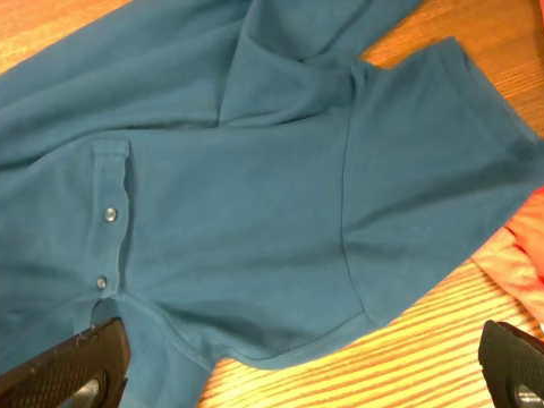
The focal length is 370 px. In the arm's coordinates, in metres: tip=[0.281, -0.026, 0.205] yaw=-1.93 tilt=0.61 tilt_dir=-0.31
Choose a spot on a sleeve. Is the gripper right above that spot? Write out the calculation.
Sleeve: at (449, 162)
Going straight down, the gripper lands at: (322, 291)
Error right in the picture ≈ 0.106 m
Error up in the picture ≈ 0.107 m
Picture right, in the arm's axes = (cos(yaw), sin(yaw)) = (cos(-1.93), sin(-1.93)) = (-0.352, -0.936)
Picture up, in the arm's axes = (-sin(yaw), cos(yaw)) = (0.936, -0.352)
Move = error right × picture right + error up × picture up = 0.106 × (-0.352, -0.936) + 0.107 × (0.936, -0.352) = (0.063, -0.137) m
Goal = tip + move = (0.281, -0.026) + (0.063, -0.137) = (0.344, -0.163) m
Length of the move = √(0.063² + (-0.137)²) = 0.151 m
Lined up (within 0.02 m)? 0.151 ≥ 0.02, so no
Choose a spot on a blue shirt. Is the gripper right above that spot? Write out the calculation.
Blue shirt: at (228, 187)
Going straight down, the gripper lands at: (322, 291)
Error right in the picture ≈ -0.082 m
Error up in the picture ≈ 0.088 m
Picture right, in the arm's axes = (cos(yaw), sin(yaw)) = (cos(-1.93), sin(-1.93)) = (-0.352, -0.936)
Picture up, in the arm's axes = (-sin(yaw), cos(yaw)) = (0.936, -0.352)
Move = error right × picture right + error up × picture up = -0.082 × (-0.352, -0.936) + 0.088 × (0.936, -0.352) = (0.111, 0.046) m
Goal = tip + move = (0.281, -0.026) + (0.111, 0.046) = (0.392, 0.020) m
Length of the move = √(0.111² + 0.046²) = 0.120 m
Lined up (within 0.02 m)? 0.120 ≥ 0.02, so no
